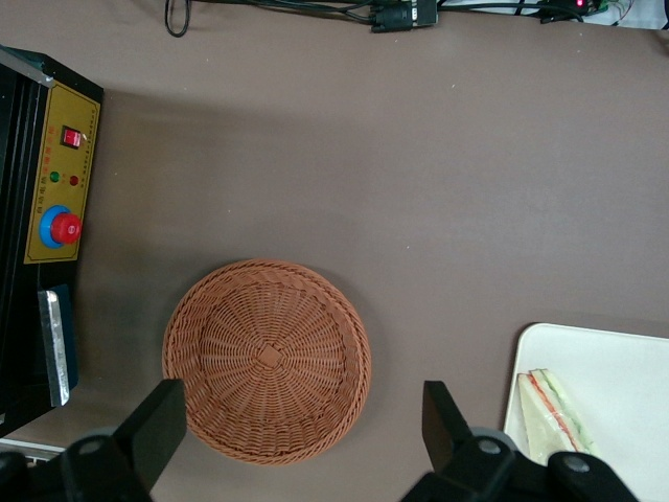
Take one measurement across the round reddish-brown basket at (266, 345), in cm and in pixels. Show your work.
Actual size ~ 29.0 cm
Edges: (225, 267), (313, 455)
Size in pixels = sqrt((313 - 225)**2 + (455 - 267)**2) = 208 px
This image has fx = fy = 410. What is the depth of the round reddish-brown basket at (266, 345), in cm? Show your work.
Depth = focal length * actual size / size in pixels = 410 * 29.0 / 208 = 57.2 cm
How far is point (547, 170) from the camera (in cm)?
56.7
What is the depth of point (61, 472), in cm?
9.7
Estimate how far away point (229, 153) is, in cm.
59.2
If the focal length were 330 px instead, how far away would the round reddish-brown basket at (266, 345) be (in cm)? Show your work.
Depth = focal length * actual size / size in pixels = 330 * 29.0 / 208 = 46.0 cm
